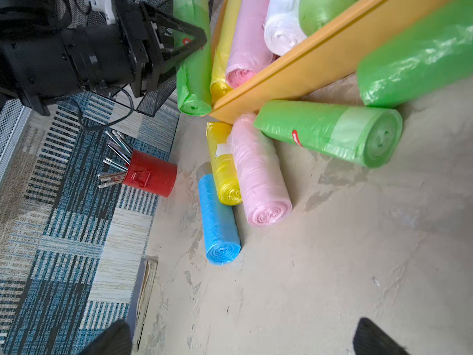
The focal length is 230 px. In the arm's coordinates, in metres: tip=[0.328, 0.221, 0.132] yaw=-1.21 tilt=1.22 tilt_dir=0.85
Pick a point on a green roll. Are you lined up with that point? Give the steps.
Green roll: pixel (355, 134)
Going straight down, the gripper lands at: (379, 336)
Gap right in the image ≈ 0.037 m (as if seen from straight overhead; perspective puts the point's pixel left of the landing spot)
Gap up in the image ≈ 0.120 m
Image right, in the arm's axes = (cos(yaw), sin(yaw)) = (cos(-1.21), sin(-1.21)) = (0.353, -0.936)
Image up, in the arm's axes = (-sin(yaw), cos(yaw)) = (0.936, 0.353)
Move = gap right · image right + gap up · image up = 0.037 · (0.353, -0.936) + 0.120 · (0.936, 0.353) = (0.125, 0.008) m
Target = tip + move = (0.328, 0.221) + (0.125, 0.008) = (0.453, 0.229) m
Distance to move = √(0.125² + 0.008²) = 0.125 m
Lined up (within 0.02 m)? 0.125 ≥ 0.02, so no
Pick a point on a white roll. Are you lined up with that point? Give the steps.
White roll: pixel (284, 34)
Going straight down, the gripper lands at: (379, 336)
Gap right in the image ≈ 0.014 m (as if seen from straight overhead; perspective puts the point's pixel left of the landing spot)
Gap up in the image ≈ 0.235 m
Image right, in the arm's axes = (cos(yaw), sin(yaw)) = (cos(-1.21), sin(-1.21)) = (0.353, -0.936)
Image up, in the arm's axes = (-sin(yaw), cos(yaw)) = (0.936, 0.353)
Move = gap right · image right + gap up · image up = 0.014 · (0.353, -0.936) + 0.235 · (0.936, 0.353) = (0.225, 0.070) m
Target = tip + move = (0.328, 0.221) + (0.225, 0.070) = (0.553, 0.291) m
Distance to move = √(0.225² + 0.070²) = 0.236 m
Lined up (within 0.02 m)? 0.236 ≥ 0.02, so no
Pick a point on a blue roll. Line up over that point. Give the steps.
Blue roll: pixel (221, 237)
Going straight down, the gripper lands at: (379, 336)
Gap right in the image ≈ -0.153 m
Gap up in the image ≈ 0.102 m
Image right, in the arm's axes = (cos(yaw), sin(yaw)) = (cos(-1.21), sin(-1.21)) = (0.353, -0.936)
Image up, in the arm's axes = (-sin(yaw), cos(yaw)) = (0.936, 0.353)
Move = gap right · image right + gap up · image up = -0.153 · (0.353, -0.936) + 0.102 · (0.936, 0.353) = (0.041, 0.179) m
Target = tip + move = (0.328, 0.221) + (0.041, 0.179) = (0.369, 0.400) m
Distance to move = √(0.041² + 0.179²) = 0.184 m
Lined up before moving (within 0.02 m)? 0.184 ≥ 0.02, so no
